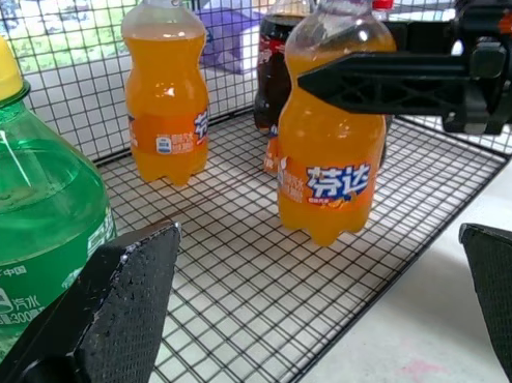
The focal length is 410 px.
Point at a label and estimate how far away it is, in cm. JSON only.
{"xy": [154, 135], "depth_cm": 31.6}
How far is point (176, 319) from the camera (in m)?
0.238
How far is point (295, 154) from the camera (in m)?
0.251
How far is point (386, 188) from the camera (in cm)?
35.7
